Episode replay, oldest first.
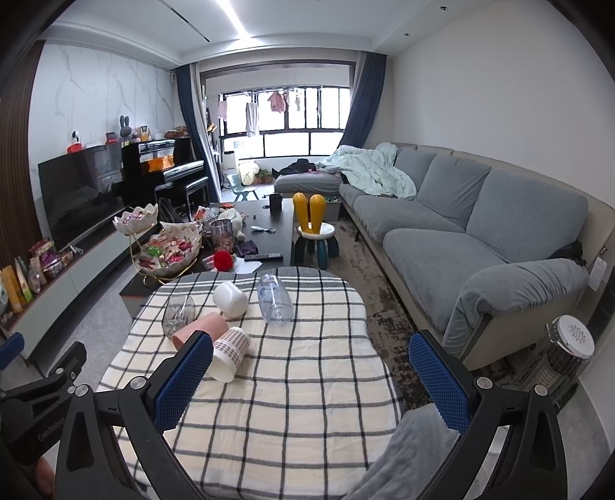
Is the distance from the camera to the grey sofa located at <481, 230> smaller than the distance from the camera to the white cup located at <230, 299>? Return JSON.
{"answer": false}
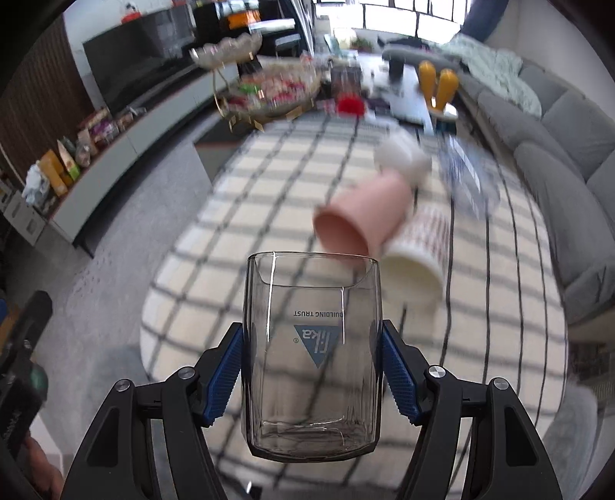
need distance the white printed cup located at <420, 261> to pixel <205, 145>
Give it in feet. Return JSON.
{"answer_ft": 2.1}
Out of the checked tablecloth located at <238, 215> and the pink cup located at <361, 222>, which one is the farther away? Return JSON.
{"answer": "checked tablecloth"}
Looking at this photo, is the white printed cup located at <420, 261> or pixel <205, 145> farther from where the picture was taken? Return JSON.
{"answer": "pixel <205, 145>"}
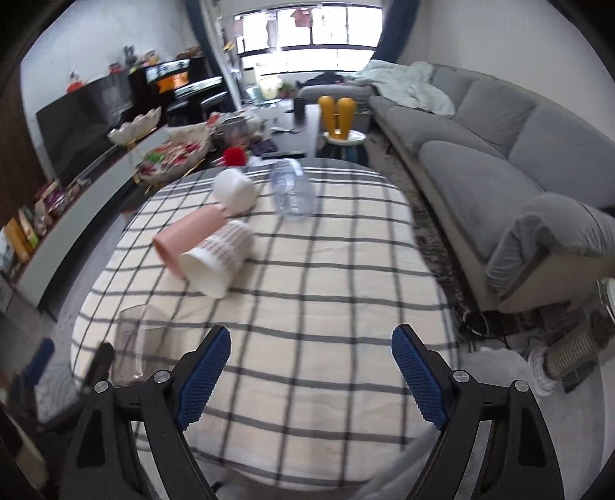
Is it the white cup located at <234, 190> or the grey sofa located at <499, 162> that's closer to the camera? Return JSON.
{"answer": "white cup"}
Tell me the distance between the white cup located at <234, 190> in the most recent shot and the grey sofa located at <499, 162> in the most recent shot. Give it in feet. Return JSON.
{"answer_ft": 4.0}
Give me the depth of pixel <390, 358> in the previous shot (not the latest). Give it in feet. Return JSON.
{"answer_ft": 0.3}
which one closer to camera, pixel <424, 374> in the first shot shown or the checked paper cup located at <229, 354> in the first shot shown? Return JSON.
{"answer": "pixel <424, 374> in the first shot shown"}
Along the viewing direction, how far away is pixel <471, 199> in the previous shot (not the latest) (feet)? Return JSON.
{"answer_ft": 0.8}
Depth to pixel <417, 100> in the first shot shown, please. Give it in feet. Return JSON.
{"answer_ft": 6.9}
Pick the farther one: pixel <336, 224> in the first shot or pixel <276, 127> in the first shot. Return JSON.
{"answer": "pixel <276, 127> in the first shot"}
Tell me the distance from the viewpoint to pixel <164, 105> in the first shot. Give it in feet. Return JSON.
{"answer_ft": 7.8}
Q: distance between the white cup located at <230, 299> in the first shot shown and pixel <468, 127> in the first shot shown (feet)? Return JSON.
{"answer_ft": 7.0}
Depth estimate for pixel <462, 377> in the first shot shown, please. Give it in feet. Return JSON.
{"answer_ft": 0.2}
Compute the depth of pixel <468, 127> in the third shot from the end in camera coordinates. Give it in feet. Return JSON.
{"answer_ft": 4.6}
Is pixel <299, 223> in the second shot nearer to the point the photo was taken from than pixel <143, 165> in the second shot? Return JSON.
{"answer": true}
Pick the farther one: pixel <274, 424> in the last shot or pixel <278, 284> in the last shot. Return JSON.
{"answer": "pixel <278, 284> in the last shot"}
